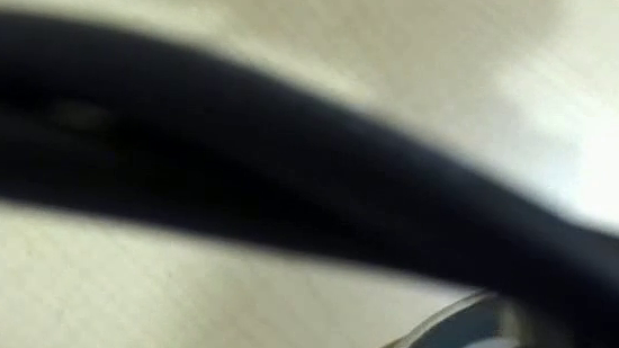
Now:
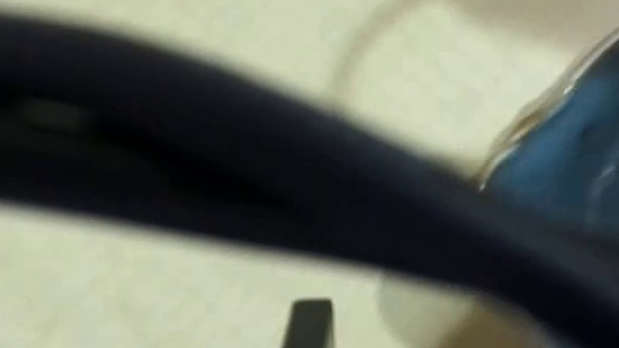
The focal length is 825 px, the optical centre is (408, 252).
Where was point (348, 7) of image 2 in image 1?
[189, 264]
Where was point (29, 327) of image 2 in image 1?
out of view
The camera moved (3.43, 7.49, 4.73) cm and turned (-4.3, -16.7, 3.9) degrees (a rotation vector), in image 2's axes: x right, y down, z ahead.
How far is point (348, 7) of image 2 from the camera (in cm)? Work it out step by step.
Same point in image 1: (189, 264)
Lens distortion: small
Corrected for the turn = (189, 264) rotated by (4.3, 16.7, -3.9) degrees = (433, 209)
Shift in y = 209 - 7 = 202 px
Pixels from centre = 209 - 252 = -43 px
Depth = (focal length * move down - pixels from centre * move ahead) / shift = (825 * 7.49 - (-43) * 4.73) / 202 = (6179.25 - (-203.39)) / 202 = 6382.64 / 202 = 31.6 cm
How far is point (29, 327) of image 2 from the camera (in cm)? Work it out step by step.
Same point in image 1: out of view, so can't triangulate
Estimated depth: about 29.0 cm
